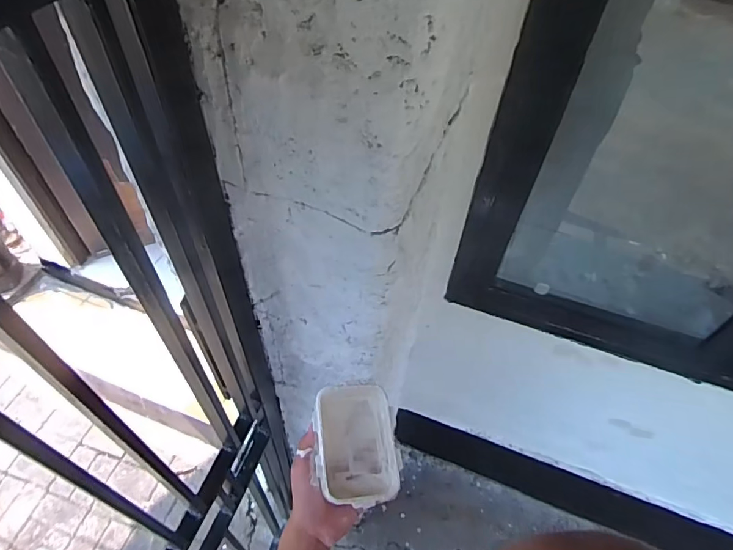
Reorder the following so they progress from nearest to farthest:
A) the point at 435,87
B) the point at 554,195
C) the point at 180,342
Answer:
the point at 435,87
the point at 180,342
the point at 554,195

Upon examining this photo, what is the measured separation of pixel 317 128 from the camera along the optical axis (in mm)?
489

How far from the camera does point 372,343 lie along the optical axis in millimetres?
781

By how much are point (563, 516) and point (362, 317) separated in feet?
5.202

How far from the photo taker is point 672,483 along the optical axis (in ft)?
4.617

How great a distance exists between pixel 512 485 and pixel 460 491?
0.704ft

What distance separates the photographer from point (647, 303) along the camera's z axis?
2017mm

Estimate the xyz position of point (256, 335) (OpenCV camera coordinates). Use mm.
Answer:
(-213, 116, 894)

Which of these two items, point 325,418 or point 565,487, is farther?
point 565,487

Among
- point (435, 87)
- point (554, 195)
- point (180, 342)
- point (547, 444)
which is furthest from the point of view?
point (554, 195)

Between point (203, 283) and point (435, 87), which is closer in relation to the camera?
point (435, 87)

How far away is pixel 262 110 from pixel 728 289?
7.339 ft

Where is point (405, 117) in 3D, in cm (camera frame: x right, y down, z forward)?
(3.7, -15.1, 44.9)

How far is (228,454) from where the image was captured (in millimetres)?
937

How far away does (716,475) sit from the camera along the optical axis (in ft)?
4.192

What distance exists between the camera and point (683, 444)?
4.283 feet

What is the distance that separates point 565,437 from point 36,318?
87.46 inches

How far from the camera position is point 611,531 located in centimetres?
169.9

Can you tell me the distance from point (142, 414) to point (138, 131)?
1844 mm

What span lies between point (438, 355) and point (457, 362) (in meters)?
0.072

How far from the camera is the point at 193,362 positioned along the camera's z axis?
0.680 meters

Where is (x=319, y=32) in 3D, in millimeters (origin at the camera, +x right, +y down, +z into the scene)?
(-43, -218, 418)
